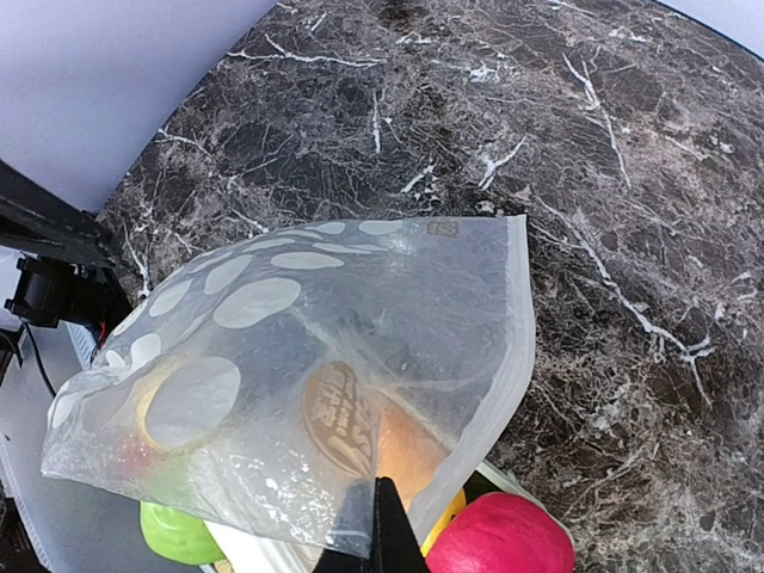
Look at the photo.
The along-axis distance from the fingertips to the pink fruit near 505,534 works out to 3.1 centimetres.
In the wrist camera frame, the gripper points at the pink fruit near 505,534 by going down.
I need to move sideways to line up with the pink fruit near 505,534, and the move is 6.1 centimetres to the right.
